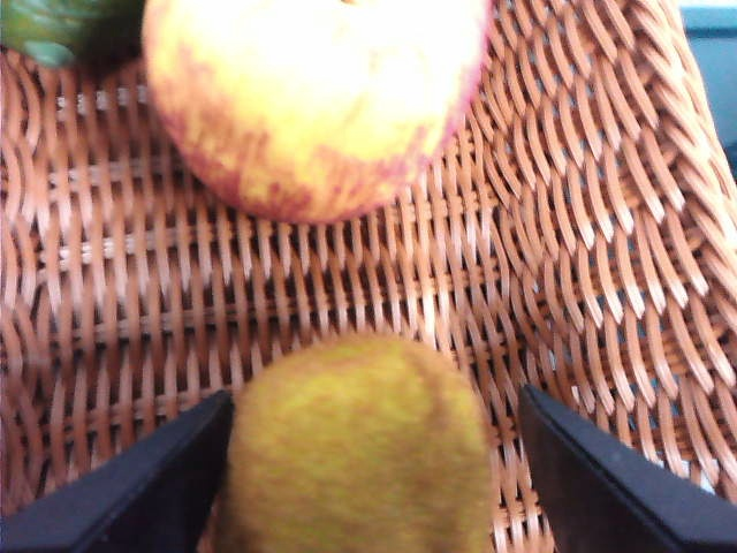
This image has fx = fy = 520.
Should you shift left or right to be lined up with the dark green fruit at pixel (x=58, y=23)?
For the dark green fruit at pixel (x=58, y=23), it's left.
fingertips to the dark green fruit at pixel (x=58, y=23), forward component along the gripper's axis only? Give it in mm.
I'd say 24 mm.
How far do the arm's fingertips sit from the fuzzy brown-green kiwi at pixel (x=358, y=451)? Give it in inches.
The fingertips are 1.3 in from the fuzzy brown-green kiwi at pixel (x=358, y=451).
